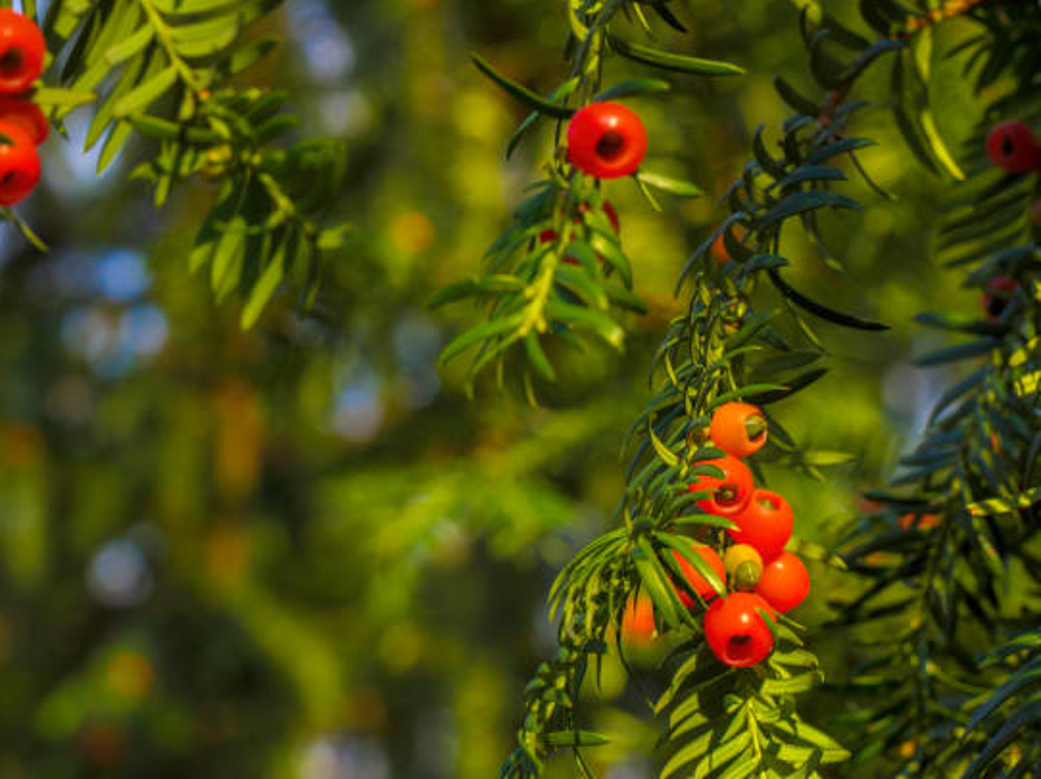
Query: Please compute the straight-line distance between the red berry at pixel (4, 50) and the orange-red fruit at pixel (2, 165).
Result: 1.6 centimeters
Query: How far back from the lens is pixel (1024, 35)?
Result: 24.5 centimeters
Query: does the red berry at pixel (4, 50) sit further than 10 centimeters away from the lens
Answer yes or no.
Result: yes
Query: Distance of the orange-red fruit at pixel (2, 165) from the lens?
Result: 21.0 centimeters
